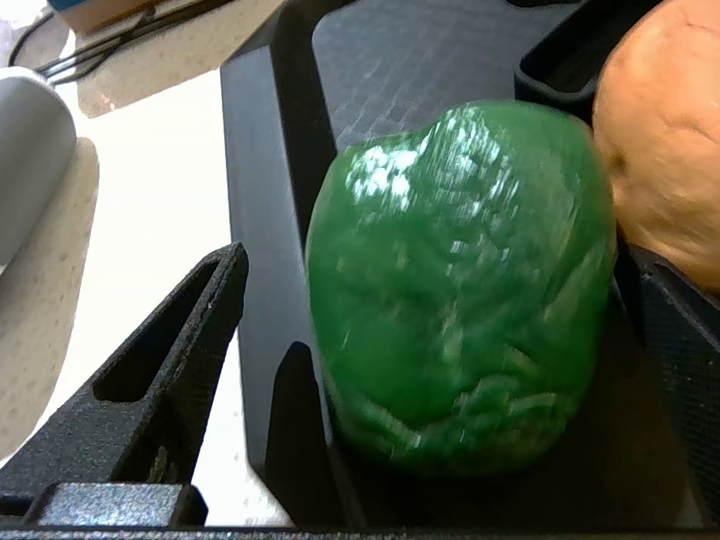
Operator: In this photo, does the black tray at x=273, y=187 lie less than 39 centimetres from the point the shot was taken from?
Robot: yes
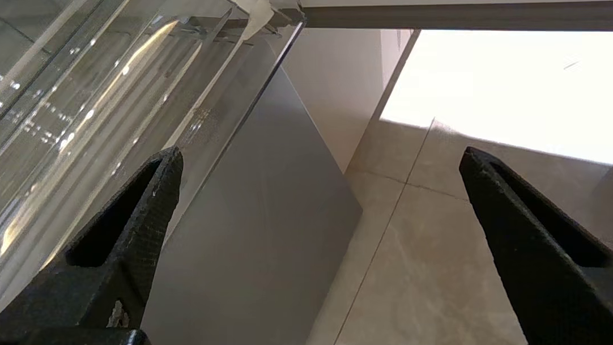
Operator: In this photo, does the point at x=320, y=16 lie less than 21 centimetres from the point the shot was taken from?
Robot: no
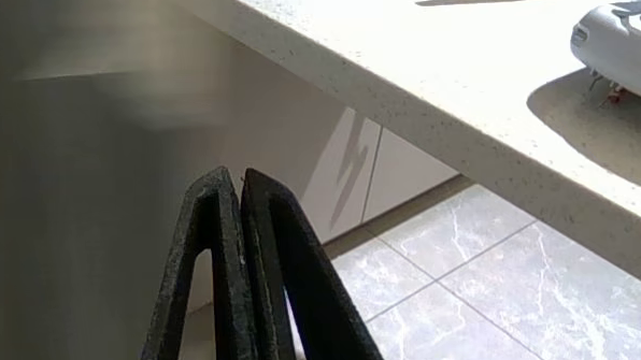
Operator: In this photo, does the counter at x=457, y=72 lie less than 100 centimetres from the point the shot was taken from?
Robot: yes
